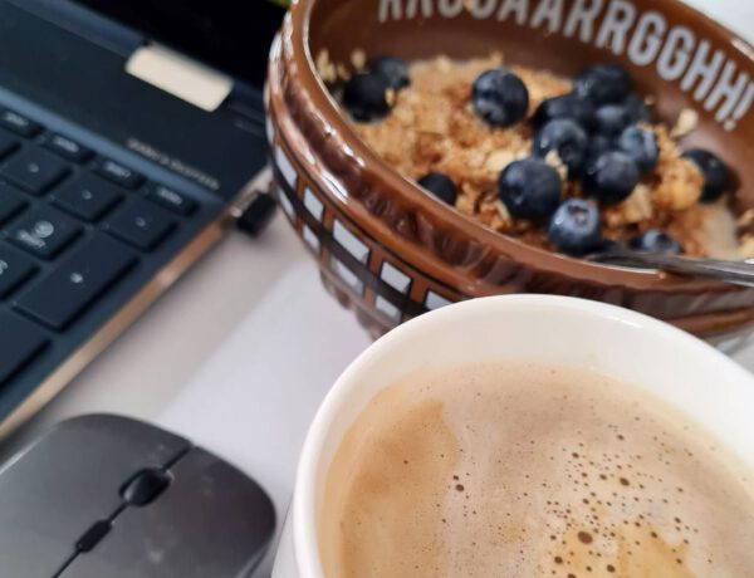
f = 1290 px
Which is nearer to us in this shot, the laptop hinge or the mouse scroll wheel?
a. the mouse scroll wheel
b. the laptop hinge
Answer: a. the mouse scroll wheel
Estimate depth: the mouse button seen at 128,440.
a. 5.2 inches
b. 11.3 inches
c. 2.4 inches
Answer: b. 11.3 inches
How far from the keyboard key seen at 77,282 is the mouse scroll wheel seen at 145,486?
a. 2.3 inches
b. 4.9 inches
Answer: a. 2.3 inches
